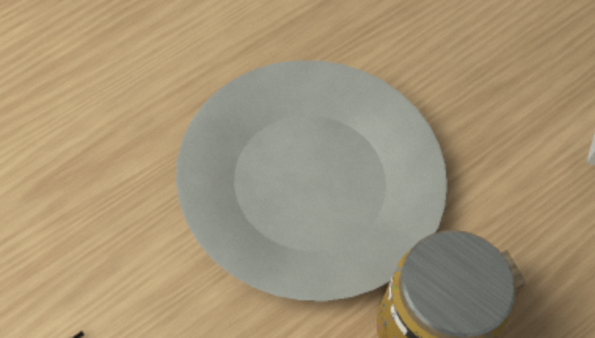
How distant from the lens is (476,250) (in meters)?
0.60

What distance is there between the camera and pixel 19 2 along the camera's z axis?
0.80 metres

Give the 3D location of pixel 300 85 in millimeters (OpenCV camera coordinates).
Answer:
(2, -69, 762)

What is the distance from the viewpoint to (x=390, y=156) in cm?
74.1

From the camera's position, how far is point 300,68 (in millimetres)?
764

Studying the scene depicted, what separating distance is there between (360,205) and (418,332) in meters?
0.15

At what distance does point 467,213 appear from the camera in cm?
72.9

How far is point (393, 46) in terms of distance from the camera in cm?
80.1

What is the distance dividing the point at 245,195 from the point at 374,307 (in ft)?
0.44

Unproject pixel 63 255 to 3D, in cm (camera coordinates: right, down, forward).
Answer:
(-18.0, 6.7, 69.0)

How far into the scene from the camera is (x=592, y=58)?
2.650ft

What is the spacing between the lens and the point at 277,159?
2.417ft
